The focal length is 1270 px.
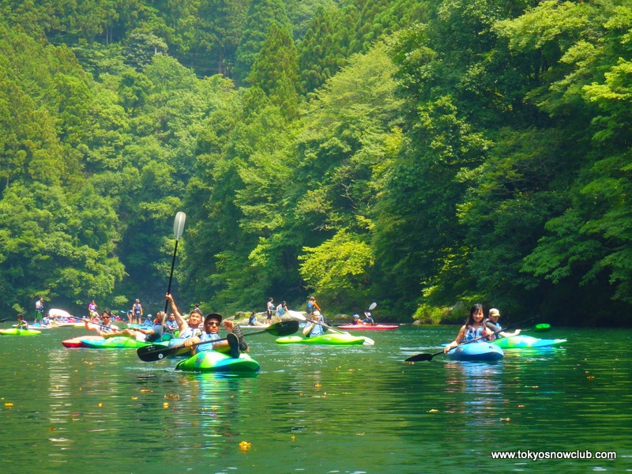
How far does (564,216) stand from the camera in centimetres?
4262

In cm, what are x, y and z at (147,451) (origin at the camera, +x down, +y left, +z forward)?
(204, 161, 1211)

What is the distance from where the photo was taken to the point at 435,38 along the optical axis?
52.9 meters

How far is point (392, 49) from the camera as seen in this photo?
56875 mm

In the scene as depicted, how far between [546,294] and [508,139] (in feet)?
19.4

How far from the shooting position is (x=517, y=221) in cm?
4475

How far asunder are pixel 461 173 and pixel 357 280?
17.7 meters

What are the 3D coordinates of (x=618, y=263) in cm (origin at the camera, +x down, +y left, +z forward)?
(82, -933, 3922)

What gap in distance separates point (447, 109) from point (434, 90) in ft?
5.10

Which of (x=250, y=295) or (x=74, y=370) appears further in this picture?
(x=250, y=295)

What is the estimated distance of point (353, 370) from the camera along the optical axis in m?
22.8

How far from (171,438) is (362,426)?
7.06ft

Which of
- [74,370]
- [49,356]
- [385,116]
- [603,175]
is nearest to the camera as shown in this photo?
[74,370]

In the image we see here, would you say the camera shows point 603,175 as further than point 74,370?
Yes

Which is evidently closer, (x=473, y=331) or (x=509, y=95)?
(x=473, y=331)

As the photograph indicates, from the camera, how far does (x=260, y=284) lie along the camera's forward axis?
76688 millimetres

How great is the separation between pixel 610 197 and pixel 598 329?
432cm

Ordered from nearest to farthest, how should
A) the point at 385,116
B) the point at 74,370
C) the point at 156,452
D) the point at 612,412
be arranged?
the point at 156,452
the point at 612,412
the point at 74,370
the point at 385,116

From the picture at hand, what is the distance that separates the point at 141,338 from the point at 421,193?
17.8m

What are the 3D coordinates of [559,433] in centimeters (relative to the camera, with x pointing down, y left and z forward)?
(203, -252, 1312)

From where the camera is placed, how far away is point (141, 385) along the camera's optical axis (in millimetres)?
19469

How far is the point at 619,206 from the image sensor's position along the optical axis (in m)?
40.5

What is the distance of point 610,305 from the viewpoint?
145ft
